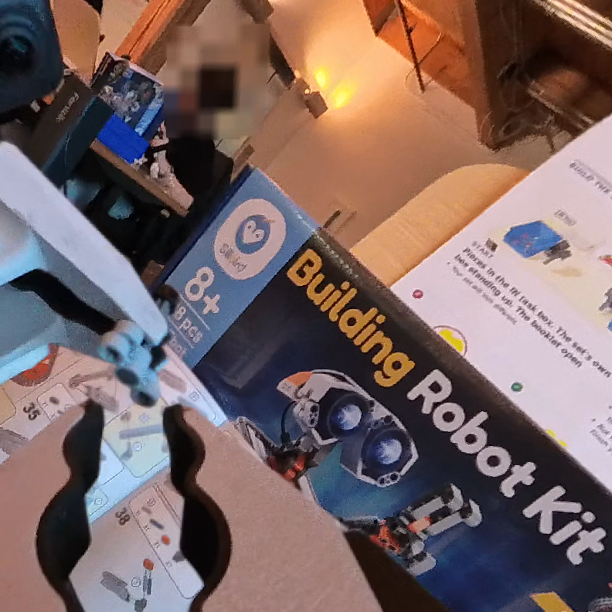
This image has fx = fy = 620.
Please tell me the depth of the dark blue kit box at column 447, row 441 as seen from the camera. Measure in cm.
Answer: Depth: 31.0 centimeters.
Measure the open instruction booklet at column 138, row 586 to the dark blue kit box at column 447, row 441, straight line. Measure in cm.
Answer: I get 16.8 centimeters.
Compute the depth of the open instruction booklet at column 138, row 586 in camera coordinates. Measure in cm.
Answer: I'd estimate 29.2 centimeters.
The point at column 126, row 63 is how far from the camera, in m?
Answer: It's roughly 2.300 meters from the lens.
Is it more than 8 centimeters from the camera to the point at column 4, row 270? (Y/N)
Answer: Y
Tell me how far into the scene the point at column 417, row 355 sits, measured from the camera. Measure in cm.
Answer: 32.8 centimeters or so.
